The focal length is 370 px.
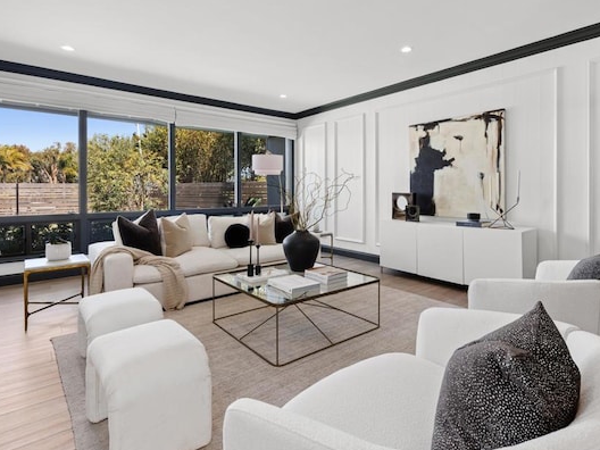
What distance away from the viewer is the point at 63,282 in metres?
4.52

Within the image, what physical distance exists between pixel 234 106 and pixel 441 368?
5.50m

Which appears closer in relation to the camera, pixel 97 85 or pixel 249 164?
pixel 97 85

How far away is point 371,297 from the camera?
3.79 m

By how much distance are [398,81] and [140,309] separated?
165 inches

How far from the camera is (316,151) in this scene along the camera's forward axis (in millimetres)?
6442

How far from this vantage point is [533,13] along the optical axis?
9.62 ft

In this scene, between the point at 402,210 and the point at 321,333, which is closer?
the point at 321,333

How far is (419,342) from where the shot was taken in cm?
149

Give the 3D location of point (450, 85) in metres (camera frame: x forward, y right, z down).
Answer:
(4.34, 1.82, -1.67)

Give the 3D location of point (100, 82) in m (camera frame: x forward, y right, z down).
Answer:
(4.78, -2.48, -1.78)

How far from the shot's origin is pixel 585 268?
187 centimetres

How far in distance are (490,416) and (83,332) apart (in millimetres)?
2493

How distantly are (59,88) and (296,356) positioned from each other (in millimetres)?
4270

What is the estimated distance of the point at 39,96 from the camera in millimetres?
4424

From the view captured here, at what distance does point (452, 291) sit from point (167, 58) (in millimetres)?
4043

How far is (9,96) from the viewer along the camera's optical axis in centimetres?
426

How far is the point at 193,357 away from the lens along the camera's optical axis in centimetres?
163

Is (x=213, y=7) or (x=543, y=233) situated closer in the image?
(x=213, y=7)

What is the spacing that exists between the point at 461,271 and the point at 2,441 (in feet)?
12.5

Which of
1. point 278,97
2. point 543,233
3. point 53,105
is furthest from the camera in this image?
point 278,97

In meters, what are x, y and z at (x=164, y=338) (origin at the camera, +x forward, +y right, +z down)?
(1.69, -0.61, 0.51)

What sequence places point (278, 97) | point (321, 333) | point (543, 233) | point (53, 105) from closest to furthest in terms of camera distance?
1. point (321, 333)
2. point (543, 233)
3. point (53, 105)
4. point (278, 97)
